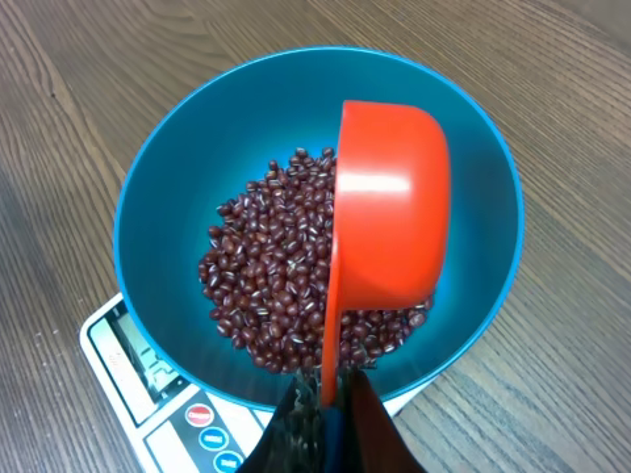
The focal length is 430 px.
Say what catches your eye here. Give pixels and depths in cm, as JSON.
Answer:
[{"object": "scale", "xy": [142, 381], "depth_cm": 24.2}, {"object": "scoop", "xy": [387, 209], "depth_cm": 10.1}, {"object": "beans", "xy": [260, 283], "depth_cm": 21.3}, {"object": "bowl", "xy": [175, 184], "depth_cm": 21.6}]

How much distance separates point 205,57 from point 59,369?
26.0cm

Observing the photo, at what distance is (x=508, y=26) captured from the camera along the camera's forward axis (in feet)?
1.121

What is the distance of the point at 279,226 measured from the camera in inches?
8.89

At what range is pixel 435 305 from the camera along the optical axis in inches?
8.05

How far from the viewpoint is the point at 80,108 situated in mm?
356

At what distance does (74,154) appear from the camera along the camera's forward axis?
33.7cm

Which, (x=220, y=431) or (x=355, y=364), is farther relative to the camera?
(x=220, y=431)

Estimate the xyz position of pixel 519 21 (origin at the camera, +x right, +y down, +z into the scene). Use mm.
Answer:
(170, -179, 342)

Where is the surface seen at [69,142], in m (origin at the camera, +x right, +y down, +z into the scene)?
(-0.191, -0.073, 0.342)

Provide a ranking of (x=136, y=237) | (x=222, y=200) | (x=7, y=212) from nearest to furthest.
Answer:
(x=136, y=237) < (x=222, y=200) < (x=7, y=212)

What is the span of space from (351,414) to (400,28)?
35.6 cm

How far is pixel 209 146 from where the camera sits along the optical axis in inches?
8.94

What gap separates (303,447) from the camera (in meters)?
0.061

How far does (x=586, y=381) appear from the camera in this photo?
0.739 feet

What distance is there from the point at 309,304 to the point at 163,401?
0.102 m

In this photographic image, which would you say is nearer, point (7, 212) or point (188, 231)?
point (188, 231)
